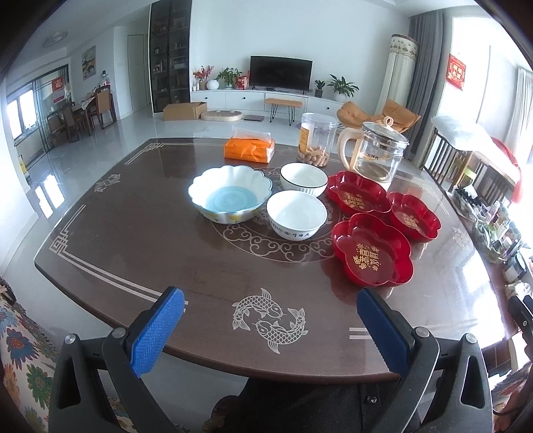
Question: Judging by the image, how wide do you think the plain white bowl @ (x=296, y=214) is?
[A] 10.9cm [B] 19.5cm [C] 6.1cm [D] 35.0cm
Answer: A

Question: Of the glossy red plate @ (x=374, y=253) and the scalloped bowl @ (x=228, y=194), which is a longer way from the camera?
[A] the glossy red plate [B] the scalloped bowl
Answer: B

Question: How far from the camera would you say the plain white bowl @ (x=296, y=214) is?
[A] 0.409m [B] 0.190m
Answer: A

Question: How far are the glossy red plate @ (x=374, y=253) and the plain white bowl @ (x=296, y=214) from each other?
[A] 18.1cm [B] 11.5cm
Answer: A

